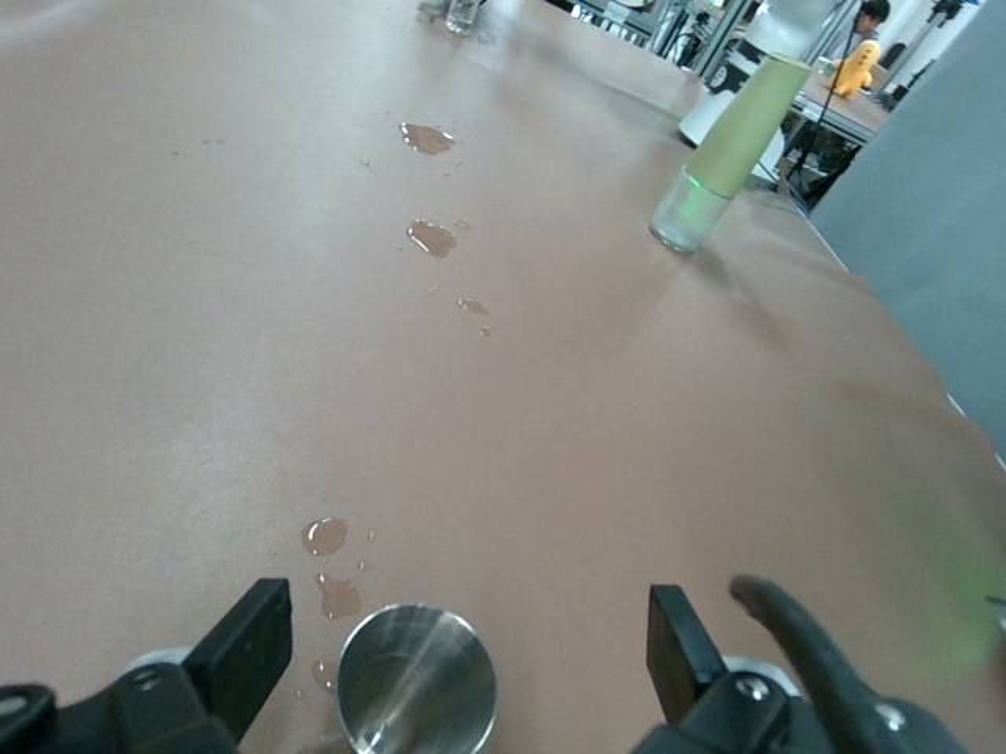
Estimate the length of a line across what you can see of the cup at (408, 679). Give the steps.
Physical span ≈ 4.6 cm
Edges: (338, 679), (495, 679)
Span in the image = 495 - 338 = 157 px
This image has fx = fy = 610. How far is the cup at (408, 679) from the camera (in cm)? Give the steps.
Depth = focal length · physical span / span in the image = 610 · 4.6 / 157 = 17.9 cm
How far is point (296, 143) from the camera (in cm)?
58.6
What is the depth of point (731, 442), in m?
0.53
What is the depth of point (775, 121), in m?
0.67
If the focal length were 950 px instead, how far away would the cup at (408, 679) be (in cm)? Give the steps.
Depth = focal length · physical span / span in the image = 950 · 4.6 / 157 = 27.8 cm
